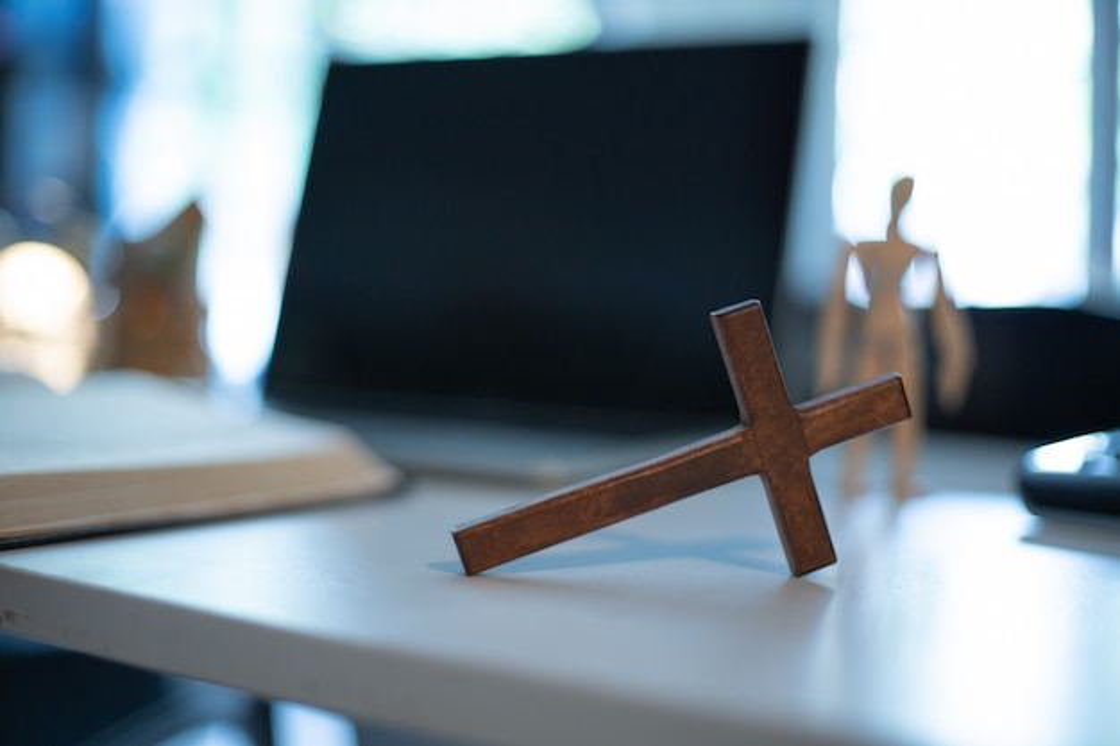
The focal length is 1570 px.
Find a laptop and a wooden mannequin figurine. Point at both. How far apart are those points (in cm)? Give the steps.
Laptop: pixel (537, 249), depth ≈ 99.3 cm
Wooden mannequin figurine: pixel (895, 344), depth ≈ 82.3 cm
Gap in the image plane ≈ 20.0 cm
Depth gap = 99.3 - 82.3 = 17.0 cm
Total distance = √(gap in the image plane² + depth gap²) = √(20.0² + 17.0²) = 26.2 cm
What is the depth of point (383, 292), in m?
1.044
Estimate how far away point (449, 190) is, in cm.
103.2
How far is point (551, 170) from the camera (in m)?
0.995
